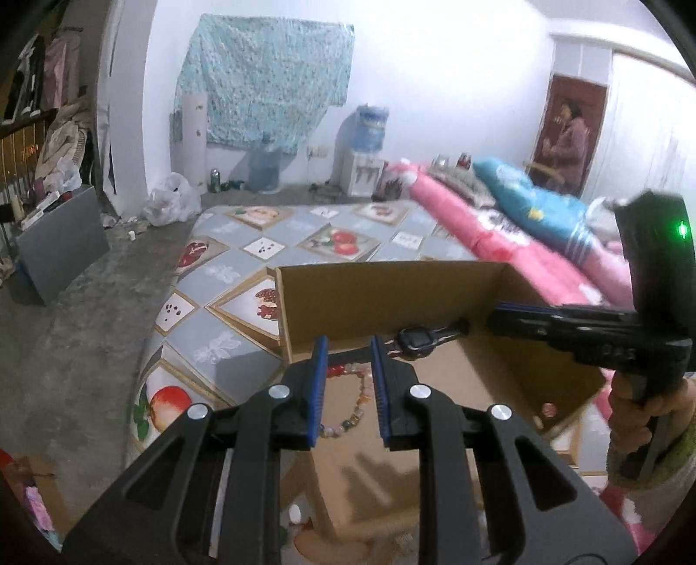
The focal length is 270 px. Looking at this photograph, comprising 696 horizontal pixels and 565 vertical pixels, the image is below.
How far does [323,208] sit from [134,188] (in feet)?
5.076

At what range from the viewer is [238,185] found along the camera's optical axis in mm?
1955

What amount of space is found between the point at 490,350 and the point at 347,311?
221 millimetres

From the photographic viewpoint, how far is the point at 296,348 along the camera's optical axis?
30.1 cm

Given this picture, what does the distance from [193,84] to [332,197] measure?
59.20 inches

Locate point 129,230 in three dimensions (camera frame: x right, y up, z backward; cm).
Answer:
(-139.0, 28.8, -123.7)

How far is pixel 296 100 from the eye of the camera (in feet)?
5.635

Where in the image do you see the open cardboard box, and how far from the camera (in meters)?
(383,300), 0.307 meters

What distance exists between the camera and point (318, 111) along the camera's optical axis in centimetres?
182.0

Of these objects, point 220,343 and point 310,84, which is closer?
point 220,343

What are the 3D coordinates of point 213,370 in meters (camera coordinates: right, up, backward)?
(-0.151, -0.105, -0.255)

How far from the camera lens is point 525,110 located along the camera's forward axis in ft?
6.728

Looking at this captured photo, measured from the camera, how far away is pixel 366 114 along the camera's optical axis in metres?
1.753

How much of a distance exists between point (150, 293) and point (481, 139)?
2932 mm

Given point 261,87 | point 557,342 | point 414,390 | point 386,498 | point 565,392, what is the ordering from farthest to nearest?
point 261,87 > point 565,392 > point 386,498 > point 557,342 > point 414,390

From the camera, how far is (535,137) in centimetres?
229.0

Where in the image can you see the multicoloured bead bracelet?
[348, 398]

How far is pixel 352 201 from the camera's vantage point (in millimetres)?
2009
